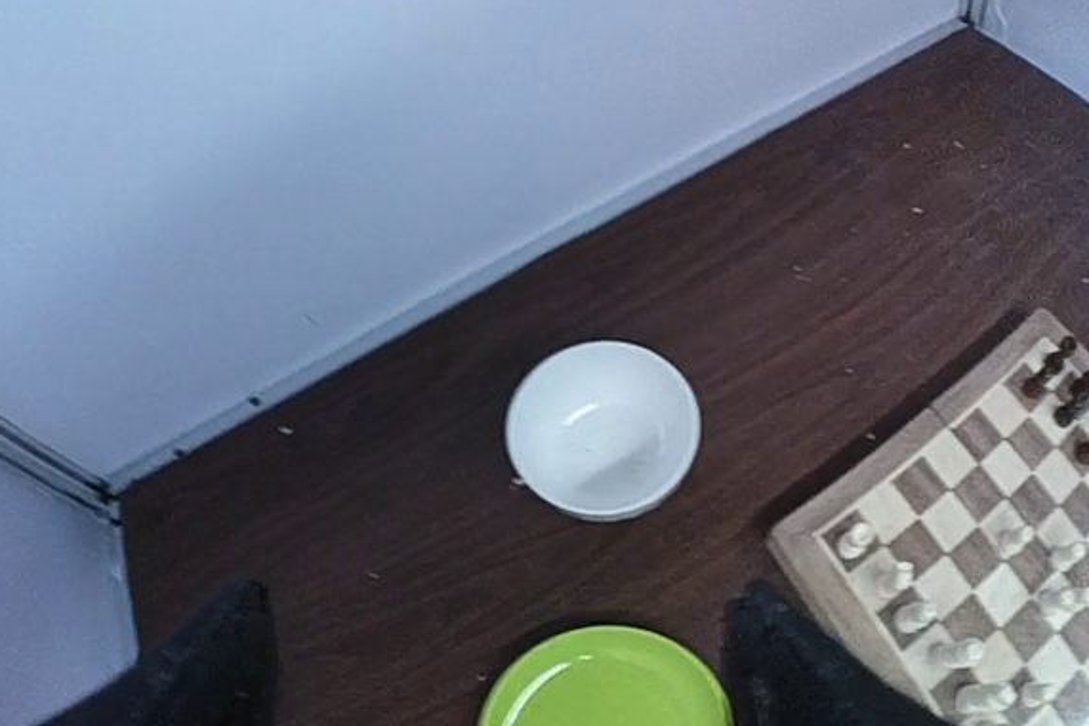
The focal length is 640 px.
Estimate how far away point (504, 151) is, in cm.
51.3
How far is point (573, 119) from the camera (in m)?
0.519
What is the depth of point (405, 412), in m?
0.507
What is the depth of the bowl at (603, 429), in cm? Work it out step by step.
Real span ≈ 11.9 cm
Edges: (537, 495), (670, 362)
Span in pixels = √((670 - 537)² + (495 - 362)²) = 188 px
Distance = focal length · real span / span in pixels = 640 · 11.9 / 188 = 40.5 cm
